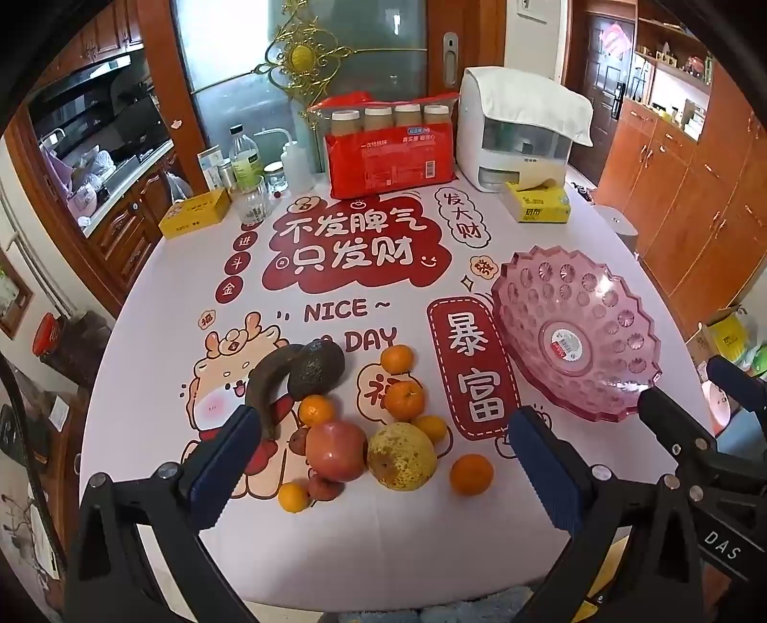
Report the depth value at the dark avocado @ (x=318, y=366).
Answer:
32.5 cm
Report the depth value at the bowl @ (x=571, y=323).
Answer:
38.8 cm
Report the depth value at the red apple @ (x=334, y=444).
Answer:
26.4 cm
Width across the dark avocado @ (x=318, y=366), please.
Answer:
5.8 cm
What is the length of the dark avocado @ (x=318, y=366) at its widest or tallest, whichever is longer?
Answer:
8.3 cm
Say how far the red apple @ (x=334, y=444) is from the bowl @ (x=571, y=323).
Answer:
37.8 cm
